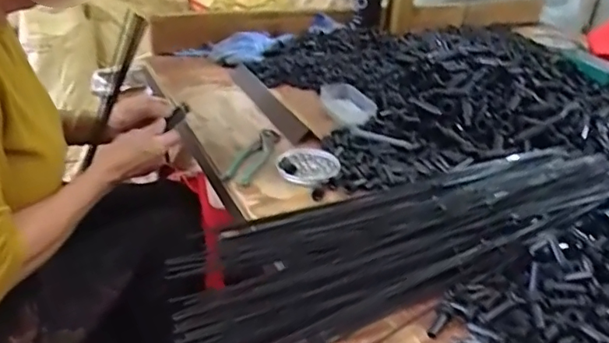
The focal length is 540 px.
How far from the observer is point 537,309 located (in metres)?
0.528

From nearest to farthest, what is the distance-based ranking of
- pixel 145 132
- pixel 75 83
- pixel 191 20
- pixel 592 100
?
pixel 145 132 < pixel 592 100 < pixel 191 20 < pixel 75 83

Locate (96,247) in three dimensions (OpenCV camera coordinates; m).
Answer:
(-0.315, 0.115, 0.827)

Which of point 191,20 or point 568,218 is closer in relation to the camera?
point 568,218

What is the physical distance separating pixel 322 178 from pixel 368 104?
234mm

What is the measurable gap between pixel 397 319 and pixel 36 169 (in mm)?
474

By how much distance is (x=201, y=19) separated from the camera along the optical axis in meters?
1.168

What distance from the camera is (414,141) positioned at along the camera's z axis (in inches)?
32.83

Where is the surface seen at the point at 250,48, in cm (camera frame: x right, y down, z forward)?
(-11.6, -26.2, 116.5)

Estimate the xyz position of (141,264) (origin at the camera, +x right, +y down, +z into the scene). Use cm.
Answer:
(-23.5, 13.4, 78.5)

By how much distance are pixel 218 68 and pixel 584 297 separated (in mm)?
792

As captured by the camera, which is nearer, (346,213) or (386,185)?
(346,213)

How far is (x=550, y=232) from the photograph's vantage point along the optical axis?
24.61 inches

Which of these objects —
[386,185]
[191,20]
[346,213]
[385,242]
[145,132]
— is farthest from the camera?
[191,20]

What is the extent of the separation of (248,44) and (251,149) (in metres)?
0.410

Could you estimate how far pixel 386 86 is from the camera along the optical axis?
3.220 feet

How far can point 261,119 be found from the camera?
37.16 inches

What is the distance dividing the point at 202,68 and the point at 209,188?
259 millimetres

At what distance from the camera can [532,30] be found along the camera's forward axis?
1401mm

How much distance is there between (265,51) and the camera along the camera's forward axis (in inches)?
45.99

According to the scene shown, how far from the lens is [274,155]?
816 millimetres

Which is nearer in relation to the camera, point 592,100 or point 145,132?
point 145,132

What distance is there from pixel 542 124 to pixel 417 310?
457 mm
